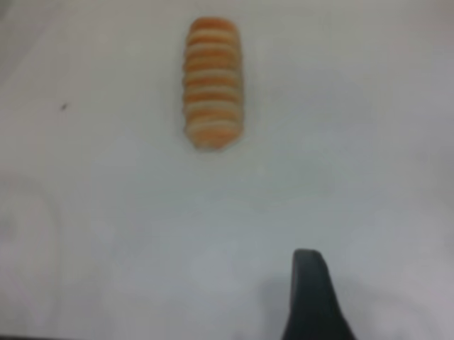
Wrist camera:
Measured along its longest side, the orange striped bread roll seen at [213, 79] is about 14.2 cm.
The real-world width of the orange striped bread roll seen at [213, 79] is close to 6.1 cm.
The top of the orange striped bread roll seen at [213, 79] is 4.1 cm above the table.
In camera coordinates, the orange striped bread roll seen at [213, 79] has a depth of 43.9 cm.
